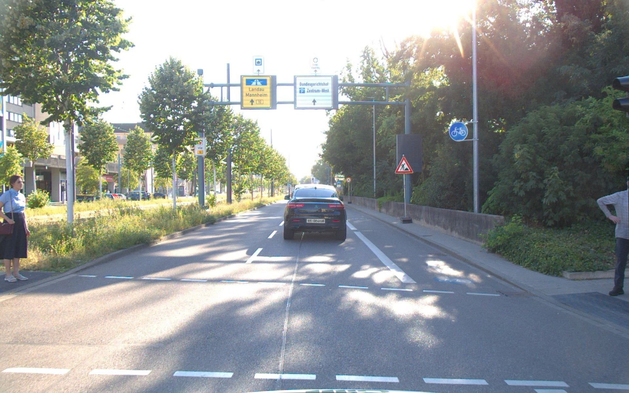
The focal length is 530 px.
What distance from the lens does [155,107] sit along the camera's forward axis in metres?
22.2

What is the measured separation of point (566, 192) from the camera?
11895mm

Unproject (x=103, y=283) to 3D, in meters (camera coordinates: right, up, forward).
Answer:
(-3.67, -1.45, 8.97)

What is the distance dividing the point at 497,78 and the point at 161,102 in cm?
1351

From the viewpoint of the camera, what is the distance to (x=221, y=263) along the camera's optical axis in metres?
11.6

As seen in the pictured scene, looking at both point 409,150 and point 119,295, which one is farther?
point 409,150

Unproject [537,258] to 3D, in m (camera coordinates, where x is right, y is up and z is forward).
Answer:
(4.38, -1.24, 10.62)

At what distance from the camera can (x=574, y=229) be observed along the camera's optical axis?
12.0 metres

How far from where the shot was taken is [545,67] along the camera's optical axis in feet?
57.9

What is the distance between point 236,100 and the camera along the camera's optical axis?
91.0ft

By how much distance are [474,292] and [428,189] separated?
16243mm

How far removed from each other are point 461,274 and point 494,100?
30.0 ft

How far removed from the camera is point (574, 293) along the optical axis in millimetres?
8481

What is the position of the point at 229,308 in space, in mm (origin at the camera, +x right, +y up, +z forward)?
(-1202, -1470, 7079)

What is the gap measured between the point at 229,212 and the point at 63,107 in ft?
55.4

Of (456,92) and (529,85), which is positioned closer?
(529,85)

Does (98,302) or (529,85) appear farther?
(529,85)

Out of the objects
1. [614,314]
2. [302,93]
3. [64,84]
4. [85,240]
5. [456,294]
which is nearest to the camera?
[614,314]

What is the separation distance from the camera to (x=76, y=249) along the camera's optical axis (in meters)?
12.2

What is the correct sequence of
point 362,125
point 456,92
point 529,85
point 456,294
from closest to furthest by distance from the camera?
point 456,294
point 529,85
point 456,92
point 362,125

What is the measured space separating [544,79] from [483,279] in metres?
10.5

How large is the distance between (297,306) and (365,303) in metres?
1.02

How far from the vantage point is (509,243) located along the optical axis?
12.1 metres
